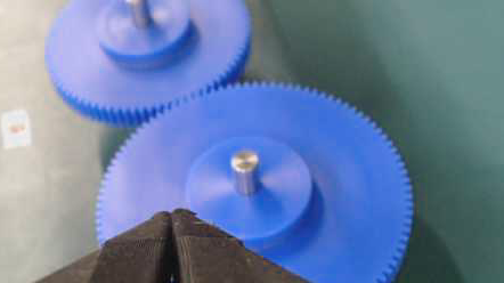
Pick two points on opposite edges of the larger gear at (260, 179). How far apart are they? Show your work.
Physical size ~ 14.1 cm
Edge pixels: (122, 146), (412, 216)
Size in the image = sqrt((412 - 122)**2 + (216 - 146)**2) = 298 px
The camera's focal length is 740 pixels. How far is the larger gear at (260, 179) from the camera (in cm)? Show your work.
Distance = focal length * physical size / size in the image = 740 * 14.1 / 298 = 35.0 cm
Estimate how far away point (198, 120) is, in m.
0.369
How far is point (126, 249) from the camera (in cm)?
13.0
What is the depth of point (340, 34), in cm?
46.0
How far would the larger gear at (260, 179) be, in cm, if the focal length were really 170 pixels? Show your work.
Distance = focal length * physical size / size in the image = 170 * 14.1 / 298 = 8.0 cm
